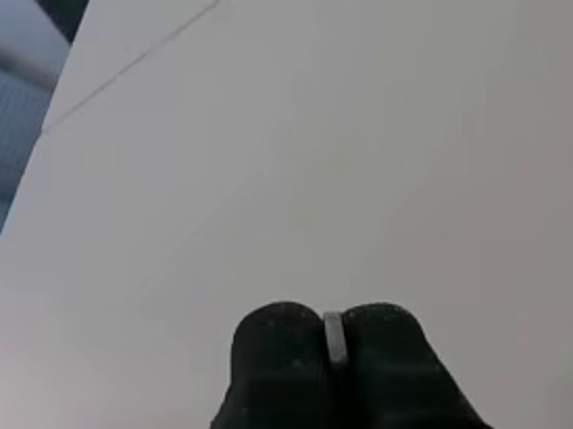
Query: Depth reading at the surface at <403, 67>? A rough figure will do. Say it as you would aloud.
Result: twenty-four centimetres
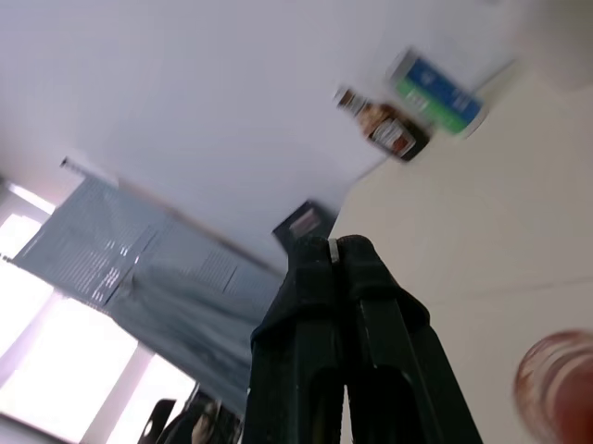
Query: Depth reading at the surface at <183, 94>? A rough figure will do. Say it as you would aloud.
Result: eighty-seven centimetres
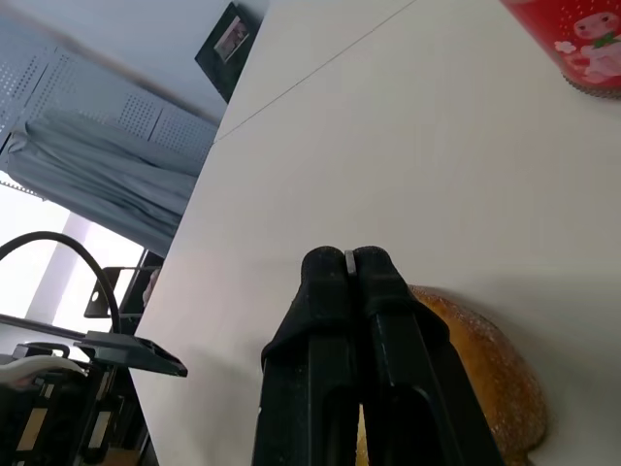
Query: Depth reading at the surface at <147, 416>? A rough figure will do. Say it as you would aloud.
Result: forty centimetres
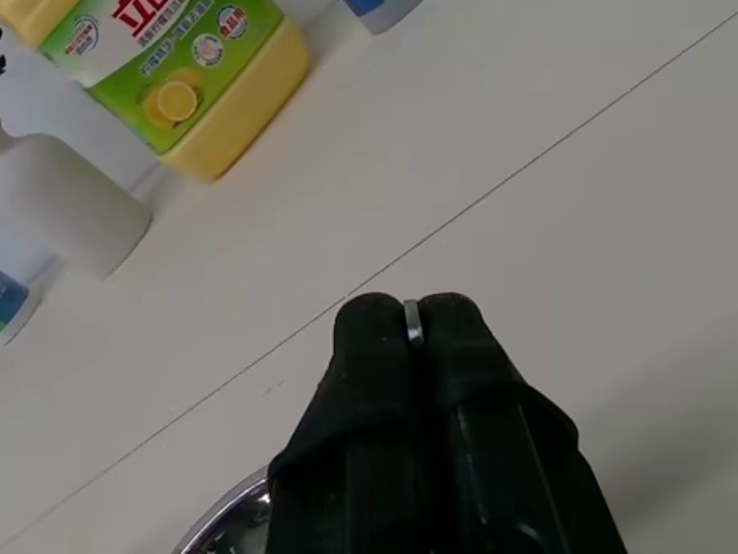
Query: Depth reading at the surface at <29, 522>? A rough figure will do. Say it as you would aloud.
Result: thirty-three centimetres
